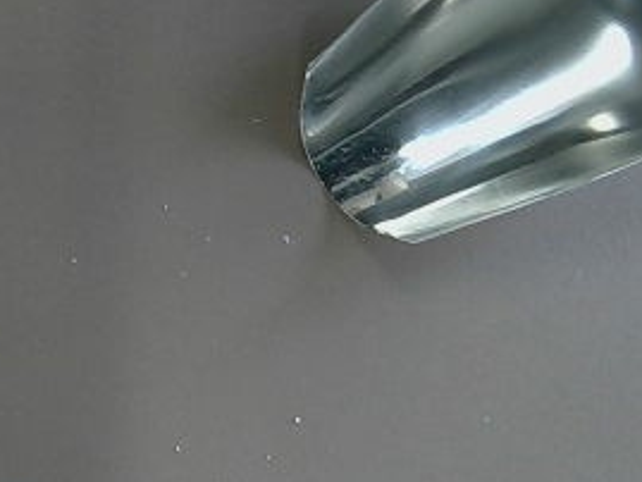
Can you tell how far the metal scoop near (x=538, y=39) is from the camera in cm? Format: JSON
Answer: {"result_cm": 37}
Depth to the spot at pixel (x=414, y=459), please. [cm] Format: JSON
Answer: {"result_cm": 39}
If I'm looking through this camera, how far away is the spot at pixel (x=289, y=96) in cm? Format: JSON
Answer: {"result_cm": 39}
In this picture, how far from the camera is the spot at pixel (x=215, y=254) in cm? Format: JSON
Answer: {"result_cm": 39}
